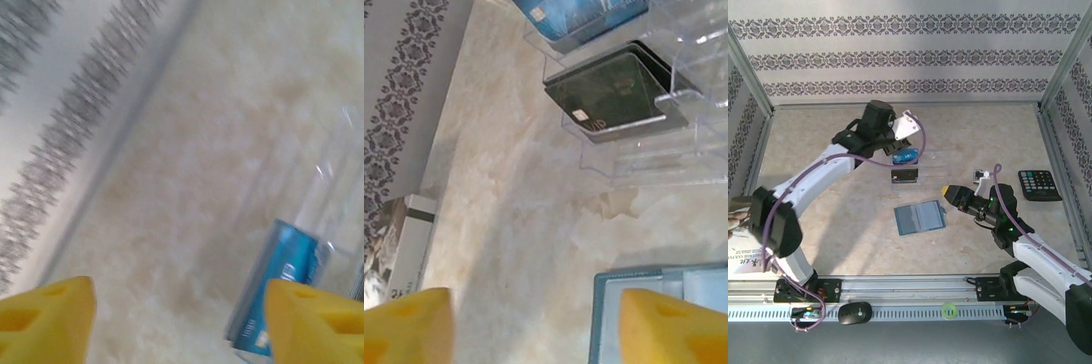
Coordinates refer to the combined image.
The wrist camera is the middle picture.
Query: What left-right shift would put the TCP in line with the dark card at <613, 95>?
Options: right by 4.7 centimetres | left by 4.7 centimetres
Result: right by 4.7 centimetres
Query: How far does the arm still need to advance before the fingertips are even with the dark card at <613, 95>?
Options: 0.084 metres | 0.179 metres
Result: 0.179 metres
